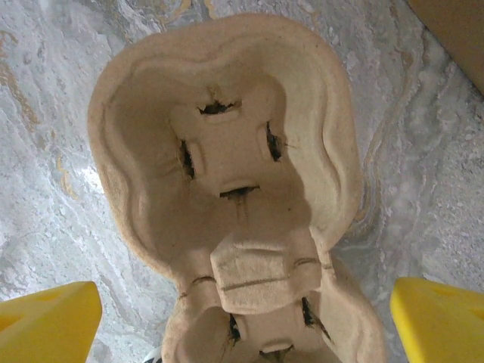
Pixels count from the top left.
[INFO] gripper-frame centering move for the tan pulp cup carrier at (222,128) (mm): 11 to the left, 33 up
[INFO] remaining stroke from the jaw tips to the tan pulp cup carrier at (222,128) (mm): 77
